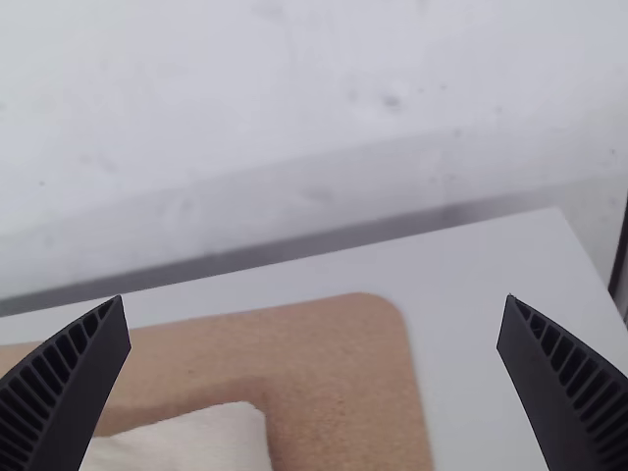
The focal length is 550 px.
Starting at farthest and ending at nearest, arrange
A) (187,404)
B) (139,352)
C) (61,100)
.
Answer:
(61,100), (139,352), (187,404)

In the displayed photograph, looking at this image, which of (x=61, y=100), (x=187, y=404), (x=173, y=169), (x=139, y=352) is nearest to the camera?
(x=187, y=404)

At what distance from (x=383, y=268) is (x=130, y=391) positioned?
247mm

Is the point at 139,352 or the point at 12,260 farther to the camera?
the point at 12,260

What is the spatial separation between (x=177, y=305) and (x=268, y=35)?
1.125ft

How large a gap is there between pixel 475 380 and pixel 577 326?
9.7 centimetres

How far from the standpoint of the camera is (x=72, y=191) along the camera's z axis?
75.1 centimetres

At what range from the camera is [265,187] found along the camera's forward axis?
77.5 centimetres

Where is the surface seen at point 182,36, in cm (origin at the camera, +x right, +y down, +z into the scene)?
(-17.2, -26.0, 60.2)

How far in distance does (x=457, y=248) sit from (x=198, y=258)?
1.656 feet

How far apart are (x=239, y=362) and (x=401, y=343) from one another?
0.13 metres

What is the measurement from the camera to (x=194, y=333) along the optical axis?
1.503 ft

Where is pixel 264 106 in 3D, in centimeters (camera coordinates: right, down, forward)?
(-7.4, -18.4, 68.4)

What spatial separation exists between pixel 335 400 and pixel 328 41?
439 millimetres

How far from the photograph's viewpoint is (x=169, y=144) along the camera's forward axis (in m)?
0.71

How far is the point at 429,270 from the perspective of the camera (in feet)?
1.51

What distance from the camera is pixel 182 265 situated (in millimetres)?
871

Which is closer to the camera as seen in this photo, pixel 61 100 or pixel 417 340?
pixel 417 340

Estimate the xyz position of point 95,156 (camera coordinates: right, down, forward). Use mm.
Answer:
(-326, -132, 712)

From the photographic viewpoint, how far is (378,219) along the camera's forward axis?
0.83 m

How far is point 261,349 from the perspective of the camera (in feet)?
1.41

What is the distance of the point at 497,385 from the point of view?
1.191 ft

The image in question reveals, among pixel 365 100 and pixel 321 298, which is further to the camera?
pixel 365 100
